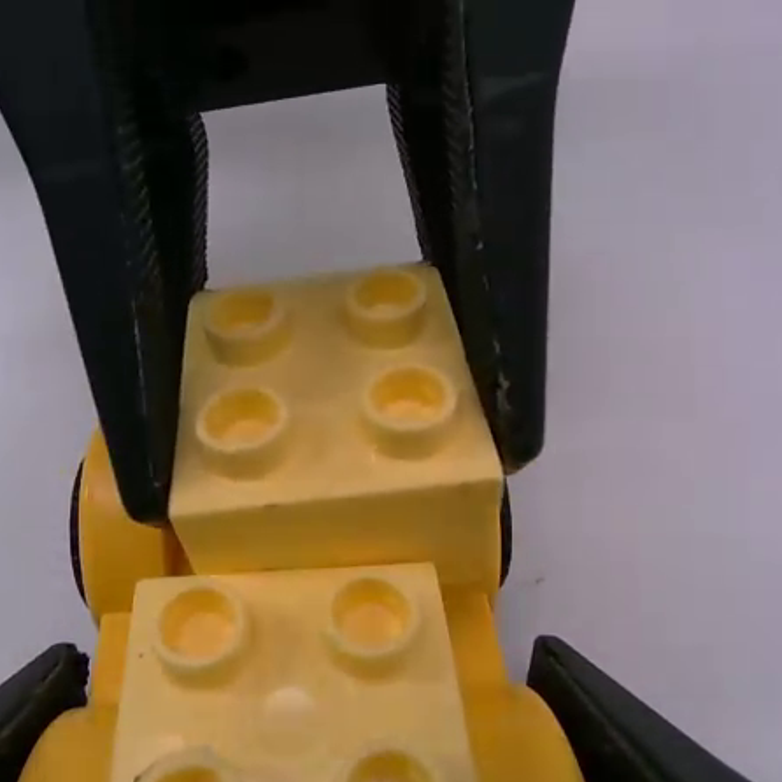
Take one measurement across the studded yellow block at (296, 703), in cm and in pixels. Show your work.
True span ≈ 3.1 cm
Endpoints: (121, 703), (460, 703)
Apparent span = 460 − 121 = 339 px
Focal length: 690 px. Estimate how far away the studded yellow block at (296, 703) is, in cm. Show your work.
Distance from the camera = focal length × true span / apparent span = 690 × 3.1 / 339 = 6.3 cm
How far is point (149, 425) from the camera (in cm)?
6.8
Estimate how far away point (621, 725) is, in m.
0.065
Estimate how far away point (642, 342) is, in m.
0.149
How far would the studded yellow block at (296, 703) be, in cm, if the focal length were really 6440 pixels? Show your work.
Distance from the camera = focal length × true span / apparent span = 6440 × 3.1 / 339 = 58.9 cm
